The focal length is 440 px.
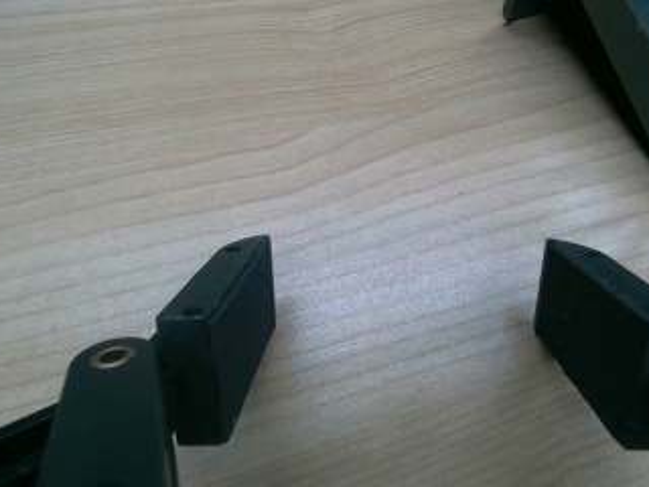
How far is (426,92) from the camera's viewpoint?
0.479 ft

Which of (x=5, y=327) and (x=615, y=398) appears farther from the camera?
(x=5, y=327)

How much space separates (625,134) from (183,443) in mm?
149

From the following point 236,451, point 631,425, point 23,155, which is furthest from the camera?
point 23,155

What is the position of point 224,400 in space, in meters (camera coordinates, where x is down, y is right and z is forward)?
(0.024, -0.015, 0.070)

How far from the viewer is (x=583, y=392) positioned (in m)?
0.07

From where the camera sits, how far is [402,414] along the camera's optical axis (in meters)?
0.10

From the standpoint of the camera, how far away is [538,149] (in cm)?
13.2

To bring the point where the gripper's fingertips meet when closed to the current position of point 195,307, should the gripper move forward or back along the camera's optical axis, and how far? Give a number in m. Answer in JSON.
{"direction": "back", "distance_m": 0.044}

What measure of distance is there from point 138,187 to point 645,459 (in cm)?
14.5

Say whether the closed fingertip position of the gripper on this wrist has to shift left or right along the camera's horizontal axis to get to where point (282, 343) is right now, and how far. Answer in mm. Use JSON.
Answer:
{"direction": "left", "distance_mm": 30}

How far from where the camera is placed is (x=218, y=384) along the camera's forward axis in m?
0.07

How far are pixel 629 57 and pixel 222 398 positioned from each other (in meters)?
0.14

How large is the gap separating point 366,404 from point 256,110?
0.320 ft

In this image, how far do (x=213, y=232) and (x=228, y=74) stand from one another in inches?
2.48

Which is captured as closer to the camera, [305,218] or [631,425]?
[631,425]

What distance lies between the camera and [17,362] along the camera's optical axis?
0.365 ft

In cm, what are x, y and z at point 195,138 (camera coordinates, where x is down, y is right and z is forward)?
(-3.3, -4.0, 14.2)

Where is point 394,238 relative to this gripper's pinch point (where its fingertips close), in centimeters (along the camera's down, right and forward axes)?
(-0.9, -0.1, 0.9)

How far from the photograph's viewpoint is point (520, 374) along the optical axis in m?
0.10

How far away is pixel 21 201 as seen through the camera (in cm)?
13.4

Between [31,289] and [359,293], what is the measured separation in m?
0.09

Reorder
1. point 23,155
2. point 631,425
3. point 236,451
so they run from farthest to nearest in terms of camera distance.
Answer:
point 23,155, point 236,451, point 631,425

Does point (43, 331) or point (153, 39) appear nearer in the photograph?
point (43, 331)

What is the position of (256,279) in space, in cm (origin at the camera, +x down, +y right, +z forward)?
(0.7, -1.3, 8.4)

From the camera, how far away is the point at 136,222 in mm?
129

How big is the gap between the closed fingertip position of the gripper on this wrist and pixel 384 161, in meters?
0.04
